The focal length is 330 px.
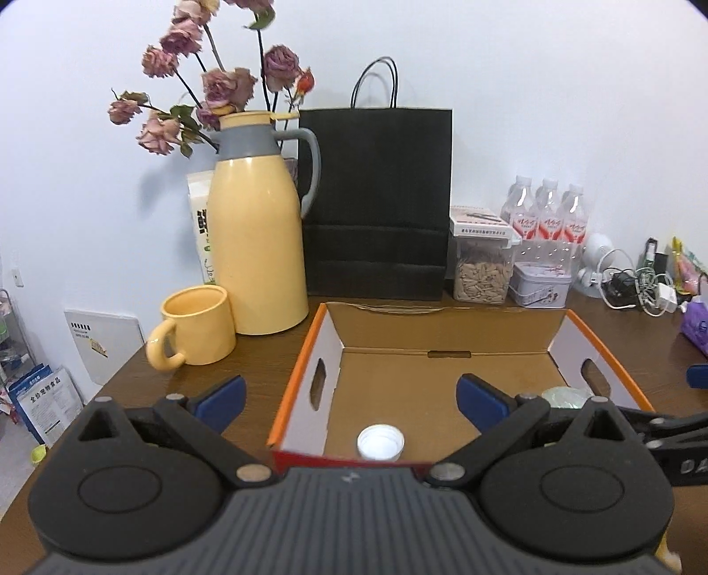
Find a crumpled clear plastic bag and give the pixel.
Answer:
(564, 396)

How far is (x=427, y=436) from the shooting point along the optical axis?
0.960 feet

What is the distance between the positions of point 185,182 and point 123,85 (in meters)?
0.34

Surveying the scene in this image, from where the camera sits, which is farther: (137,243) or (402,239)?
(137,243)

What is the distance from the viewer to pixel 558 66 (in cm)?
44.8

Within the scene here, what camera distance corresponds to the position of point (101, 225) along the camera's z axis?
27.91 inches

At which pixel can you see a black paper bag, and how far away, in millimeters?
(376,204), 521 millimeters

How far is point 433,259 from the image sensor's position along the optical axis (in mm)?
537

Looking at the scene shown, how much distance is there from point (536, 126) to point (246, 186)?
0.55 metres

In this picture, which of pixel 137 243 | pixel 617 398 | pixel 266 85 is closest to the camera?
pixel 617 398

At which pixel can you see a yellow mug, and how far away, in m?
(197, 325), 0.372 m

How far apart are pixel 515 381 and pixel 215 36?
82.6cm

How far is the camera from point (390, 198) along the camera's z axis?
51.3 centimetres

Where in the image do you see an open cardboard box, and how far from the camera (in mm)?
[443, 341], 406 mm

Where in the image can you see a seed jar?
[482,270]

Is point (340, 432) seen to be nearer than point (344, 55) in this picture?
Yes

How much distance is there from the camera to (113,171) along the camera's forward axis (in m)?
0.64

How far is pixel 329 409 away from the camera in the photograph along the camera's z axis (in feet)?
1.06

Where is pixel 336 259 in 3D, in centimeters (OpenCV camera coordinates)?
(-2.8, -6.2, 56.4)

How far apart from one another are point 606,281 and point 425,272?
0.45 meters

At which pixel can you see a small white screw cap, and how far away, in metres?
[381,442], 0.265 metres

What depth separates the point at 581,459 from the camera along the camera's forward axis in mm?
53

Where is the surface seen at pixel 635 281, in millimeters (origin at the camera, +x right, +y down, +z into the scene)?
(628, -30, 531)
